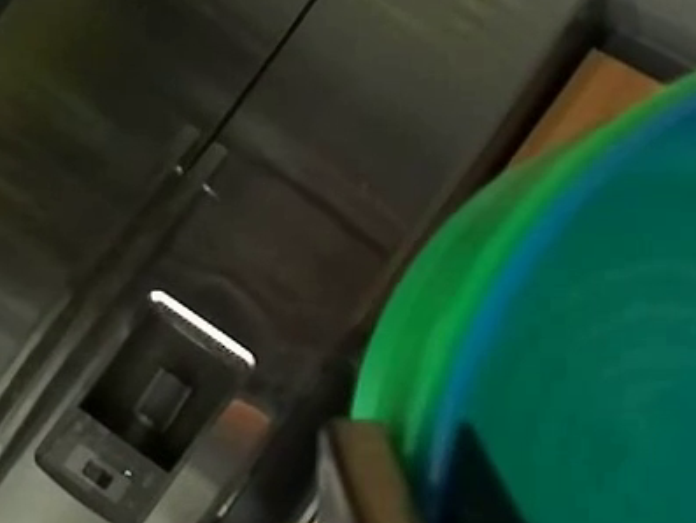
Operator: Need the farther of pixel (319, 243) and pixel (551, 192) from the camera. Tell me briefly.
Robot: I'd go with pixel (319, 243).
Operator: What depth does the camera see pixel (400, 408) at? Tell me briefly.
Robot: That's 166 millimeters.
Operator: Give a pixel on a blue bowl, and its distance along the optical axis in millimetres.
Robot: (684, 455), 223 millimeters
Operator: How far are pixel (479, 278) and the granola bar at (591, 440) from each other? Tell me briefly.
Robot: I can't tell, because I don't see any granola bar.
